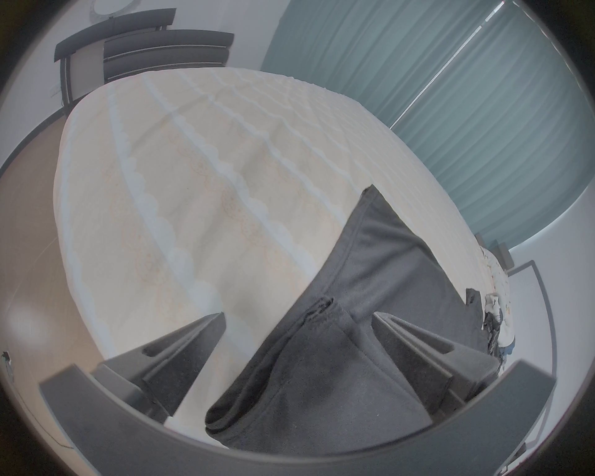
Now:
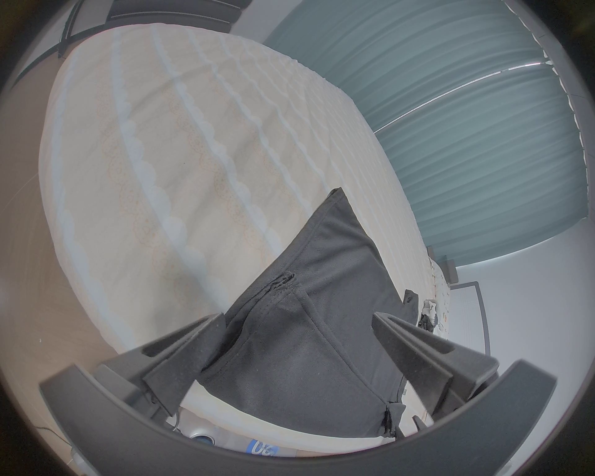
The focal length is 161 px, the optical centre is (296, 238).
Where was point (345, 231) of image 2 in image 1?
[389, 234]
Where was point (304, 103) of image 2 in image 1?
[311, 111]
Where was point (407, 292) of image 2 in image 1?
[468, 291]
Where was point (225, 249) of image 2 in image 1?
[242, 278]
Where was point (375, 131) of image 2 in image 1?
[390, 127]
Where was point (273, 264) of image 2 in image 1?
[307, 289]
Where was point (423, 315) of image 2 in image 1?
[487, 313]
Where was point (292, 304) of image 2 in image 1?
[335, 337]
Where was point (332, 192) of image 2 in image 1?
[364, 192]
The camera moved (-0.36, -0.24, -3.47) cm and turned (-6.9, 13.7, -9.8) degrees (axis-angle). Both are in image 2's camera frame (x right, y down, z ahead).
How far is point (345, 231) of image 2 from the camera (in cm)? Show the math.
Match in image 1: (389, 234)
Lens distortion: too large to triangulate
Depth by eye ≈ 25.6 cm
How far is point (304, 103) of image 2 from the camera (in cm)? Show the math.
Match in image 1: (311, 111)
Lens distortion: too large to triangulate
Depth by eye ≈ 32.5 cm
